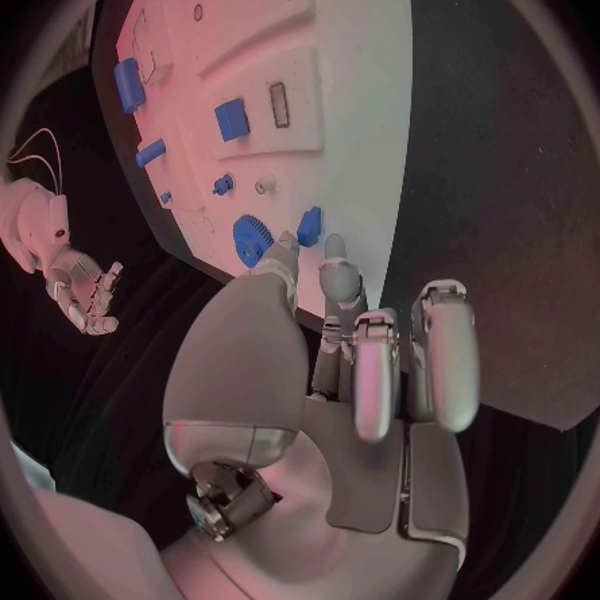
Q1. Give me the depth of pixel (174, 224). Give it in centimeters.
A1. 34.4 centimeters

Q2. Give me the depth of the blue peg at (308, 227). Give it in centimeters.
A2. 13.6 centimeters

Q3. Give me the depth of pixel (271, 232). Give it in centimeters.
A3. 19.7 centimeters

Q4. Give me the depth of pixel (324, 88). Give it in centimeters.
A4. 8.1 centimeters

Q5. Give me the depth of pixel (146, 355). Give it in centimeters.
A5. 64.0 centimeters

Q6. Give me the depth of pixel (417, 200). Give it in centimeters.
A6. 9.9 centimeters

